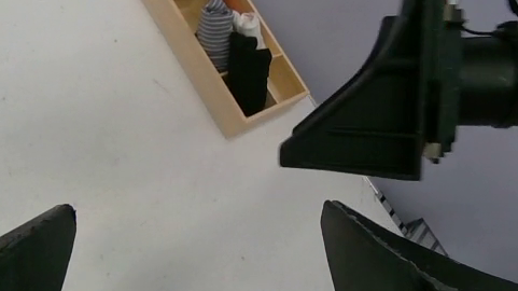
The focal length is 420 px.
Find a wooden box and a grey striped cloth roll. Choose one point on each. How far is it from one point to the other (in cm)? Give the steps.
Wooden box: at (176, 9), depth ≈ 60.5 cm
Grey striped cloth roll: at (217, 26), depth ≈ 58.6 cm
Offset in the image plane ≈ 6.7 cm
Depth offset = 60.5 - 58.6 = 1.9 cm
Total distance = √(offset in the image plane² + depth offset²) = √(6.7² + 1.9²) = 7.0 cm
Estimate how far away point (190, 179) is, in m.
0.562
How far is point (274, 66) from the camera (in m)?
0.691
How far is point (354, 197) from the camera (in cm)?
71.6
